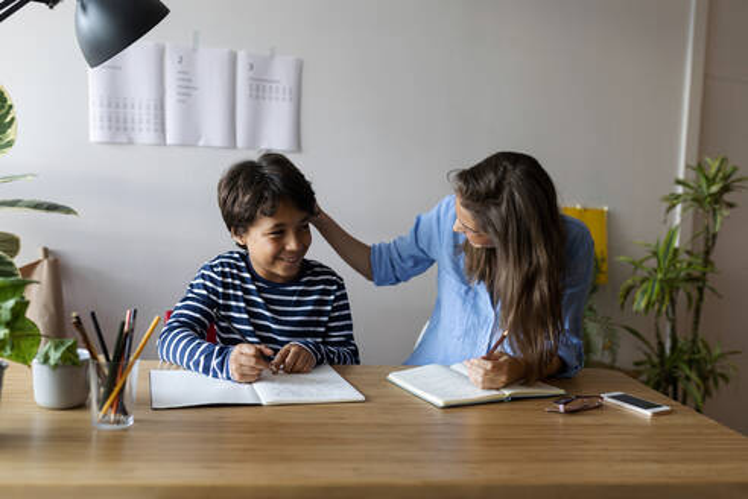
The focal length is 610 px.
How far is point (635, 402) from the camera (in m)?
1.23
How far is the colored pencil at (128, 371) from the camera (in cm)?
95.3
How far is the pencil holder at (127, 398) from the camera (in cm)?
94.9
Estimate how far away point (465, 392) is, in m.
1.26
